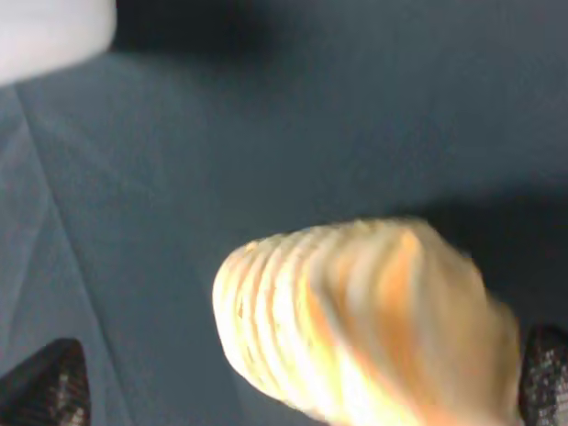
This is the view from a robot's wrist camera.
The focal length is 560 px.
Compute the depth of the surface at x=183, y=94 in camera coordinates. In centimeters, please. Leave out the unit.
23.4

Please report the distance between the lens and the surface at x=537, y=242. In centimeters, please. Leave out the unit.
19.4

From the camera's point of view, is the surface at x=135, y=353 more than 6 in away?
yes

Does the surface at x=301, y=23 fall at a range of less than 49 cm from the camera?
yes

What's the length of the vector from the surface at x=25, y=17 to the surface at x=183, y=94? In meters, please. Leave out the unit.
0.069

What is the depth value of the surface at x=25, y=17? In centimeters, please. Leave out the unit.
18.0

